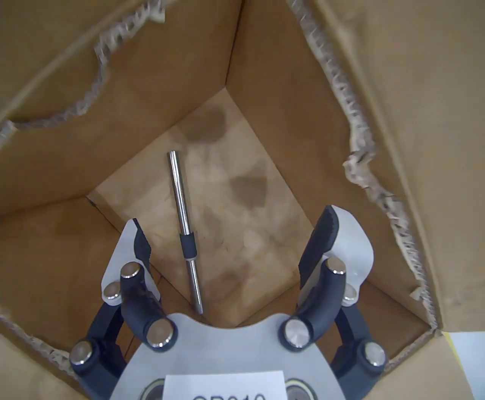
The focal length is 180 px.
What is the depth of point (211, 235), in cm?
25.4
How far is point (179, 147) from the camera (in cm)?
22.5
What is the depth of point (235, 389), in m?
0.051
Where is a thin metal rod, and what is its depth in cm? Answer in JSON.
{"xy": [183, 223], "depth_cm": 23.2}
